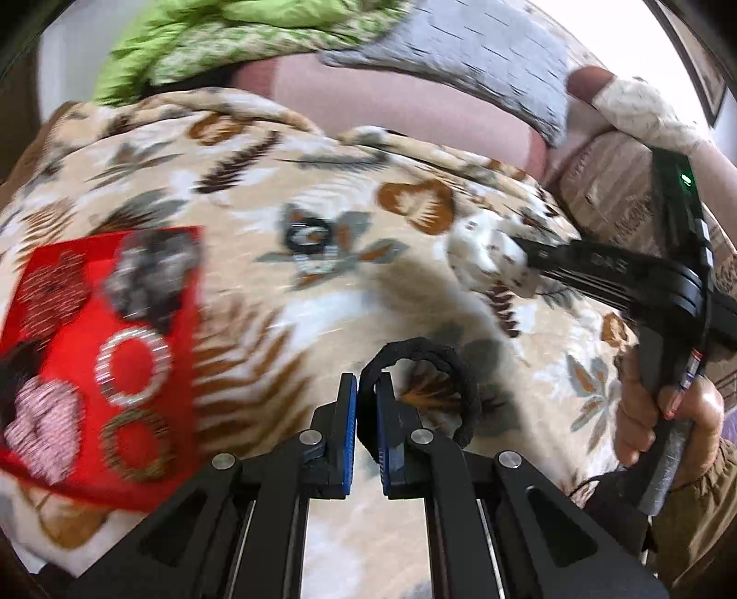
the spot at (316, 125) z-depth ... 473 mm.
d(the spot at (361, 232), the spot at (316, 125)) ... 328 mm.
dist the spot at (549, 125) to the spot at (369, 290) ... 724 mm.
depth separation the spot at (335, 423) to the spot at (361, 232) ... 232 mm.
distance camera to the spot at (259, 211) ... 299 mm.
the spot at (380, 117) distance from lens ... 477 mm.
